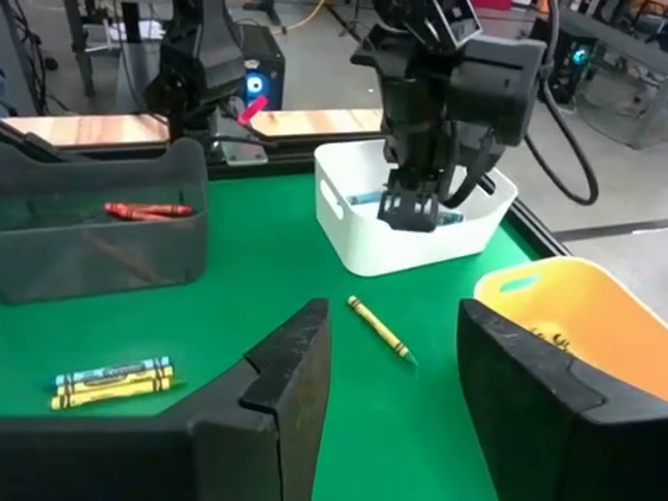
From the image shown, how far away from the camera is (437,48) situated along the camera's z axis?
1.074 ft

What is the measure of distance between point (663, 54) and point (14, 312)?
3.323 m

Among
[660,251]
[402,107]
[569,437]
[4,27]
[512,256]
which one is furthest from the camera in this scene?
[660,251]

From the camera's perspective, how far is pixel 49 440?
0.113 ft

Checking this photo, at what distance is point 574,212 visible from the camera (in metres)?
2.200

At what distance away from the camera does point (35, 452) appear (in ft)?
0.114

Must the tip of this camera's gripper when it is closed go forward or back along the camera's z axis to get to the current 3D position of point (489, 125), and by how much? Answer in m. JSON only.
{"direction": "forward", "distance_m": 0.234}

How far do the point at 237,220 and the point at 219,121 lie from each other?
5.40 inches

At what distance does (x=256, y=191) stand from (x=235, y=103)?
0.125m

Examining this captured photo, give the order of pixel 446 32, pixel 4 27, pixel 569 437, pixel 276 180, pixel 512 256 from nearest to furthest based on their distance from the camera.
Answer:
1. pixel 569 437
2. pixel 446 32
3. pixel 512 256
4. pixel 276 180
5. pixel 4 27

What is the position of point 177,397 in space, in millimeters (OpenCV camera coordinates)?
(-117, 110, 347)

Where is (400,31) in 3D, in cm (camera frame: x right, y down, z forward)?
(5.1, -16.9, 34.4)

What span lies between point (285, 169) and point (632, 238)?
211.0 centimetres

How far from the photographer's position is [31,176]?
45.0 cm

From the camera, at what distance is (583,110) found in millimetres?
3275

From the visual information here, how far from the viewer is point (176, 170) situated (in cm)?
49.4

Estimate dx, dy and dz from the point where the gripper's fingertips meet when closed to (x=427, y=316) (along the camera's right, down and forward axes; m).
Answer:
(0.075, 0.046, 0.327)

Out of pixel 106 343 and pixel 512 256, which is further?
pixel 512 256

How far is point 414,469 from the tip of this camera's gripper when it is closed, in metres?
0.258

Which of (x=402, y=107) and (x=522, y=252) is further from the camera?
(x=522, y=252)

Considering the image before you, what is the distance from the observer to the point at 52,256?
0.368 metres

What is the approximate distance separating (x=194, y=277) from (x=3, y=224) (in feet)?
0.594

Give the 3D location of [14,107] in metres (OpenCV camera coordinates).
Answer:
(-0.970, -0.435, 1.421)

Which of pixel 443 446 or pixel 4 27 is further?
pixel 4 27

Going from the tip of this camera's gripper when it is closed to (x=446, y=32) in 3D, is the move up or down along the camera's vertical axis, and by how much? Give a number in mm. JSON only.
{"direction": "up", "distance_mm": 174}

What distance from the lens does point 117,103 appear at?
88.87 inches
